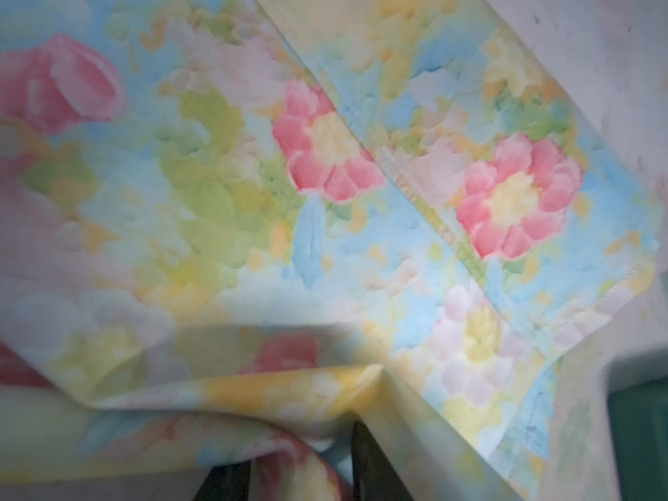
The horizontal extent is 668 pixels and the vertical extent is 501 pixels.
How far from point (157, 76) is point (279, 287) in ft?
0.252

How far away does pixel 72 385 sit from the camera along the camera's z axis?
6.9cm

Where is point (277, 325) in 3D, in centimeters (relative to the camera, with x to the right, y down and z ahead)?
(-2.0, 2.5, 9.4)

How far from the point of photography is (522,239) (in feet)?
0.473

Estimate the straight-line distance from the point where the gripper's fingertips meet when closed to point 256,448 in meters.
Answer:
0.019

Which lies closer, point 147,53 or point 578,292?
point 147,53

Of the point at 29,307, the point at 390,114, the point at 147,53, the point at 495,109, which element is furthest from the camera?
the point at 495,109

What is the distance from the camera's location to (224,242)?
9.1cm

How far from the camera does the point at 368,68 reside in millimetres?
123

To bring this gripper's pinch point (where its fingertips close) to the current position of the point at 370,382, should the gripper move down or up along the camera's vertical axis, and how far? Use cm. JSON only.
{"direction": "up", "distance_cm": 1.8}

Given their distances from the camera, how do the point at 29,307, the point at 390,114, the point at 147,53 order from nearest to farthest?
1. the point at 29,307
2. the point at 147,53
3. the point at 390,114

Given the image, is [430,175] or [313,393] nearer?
[313,393]

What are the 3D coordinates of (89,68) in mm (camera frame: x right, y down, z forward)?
(-76, -53, 82)

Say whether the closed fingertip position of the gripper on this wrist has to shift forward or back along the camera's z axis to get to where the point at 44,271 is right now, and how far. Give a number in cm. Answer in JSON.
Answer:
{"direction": "back", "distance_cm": 1.9}

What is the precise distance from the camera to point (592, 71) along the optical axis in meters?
0.199

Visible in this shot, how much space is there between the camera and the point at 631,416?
0.165 meters

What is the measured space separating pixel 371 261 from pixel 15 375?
117 millimetres

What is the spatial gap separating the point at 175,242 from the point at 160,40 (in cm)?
6.4

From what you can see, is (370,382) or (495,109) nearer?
(370,382)

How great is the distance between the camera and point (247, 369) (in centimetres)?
8.9

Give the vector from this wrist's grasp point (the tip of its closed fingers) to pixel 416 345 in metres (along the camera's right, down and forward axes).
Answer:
(0.045, -0.021, 0.027)

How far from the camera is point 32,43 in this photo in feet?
0.251

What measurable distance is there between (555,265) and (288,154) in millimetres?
139

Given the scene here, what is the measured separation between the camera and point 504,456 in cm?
13.2

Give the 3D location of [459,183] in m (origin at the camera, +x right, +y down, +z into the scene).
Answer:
(0.053, -0.026, 0.133)

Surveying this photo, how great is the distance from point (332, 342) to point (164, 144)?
0.278ft
